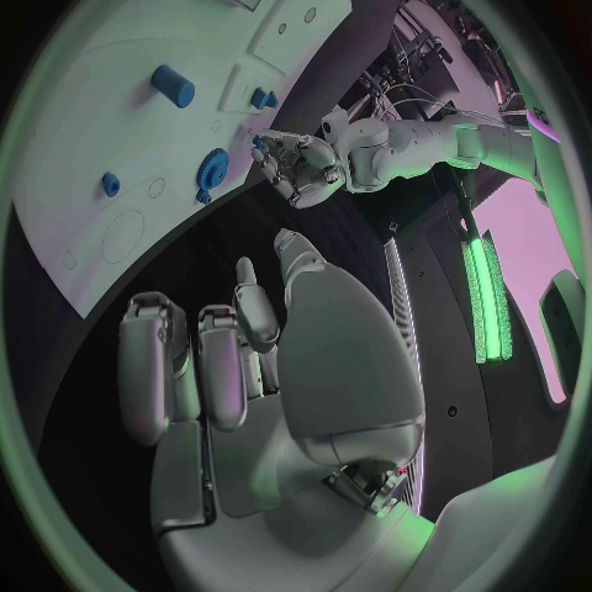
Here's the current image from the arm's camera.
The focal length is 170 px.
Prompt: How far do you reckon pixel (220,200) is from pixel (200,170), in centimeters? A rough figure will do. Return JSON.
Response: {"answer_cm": 17}

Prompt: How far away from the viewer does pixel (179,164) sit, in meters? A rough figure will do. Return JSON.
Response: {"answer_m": 0.15}

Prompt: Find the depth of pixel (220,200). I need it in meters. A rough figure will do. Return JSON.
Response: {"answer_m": 0.36}

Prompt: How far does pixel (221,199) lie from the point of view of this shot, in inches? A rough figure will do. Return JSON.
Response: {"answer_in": 14}

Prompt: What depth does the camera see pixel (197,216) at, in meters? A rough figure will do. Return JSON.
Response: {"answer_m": 0.31}

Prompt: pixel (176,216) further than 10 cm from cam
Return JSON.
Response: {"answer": true}

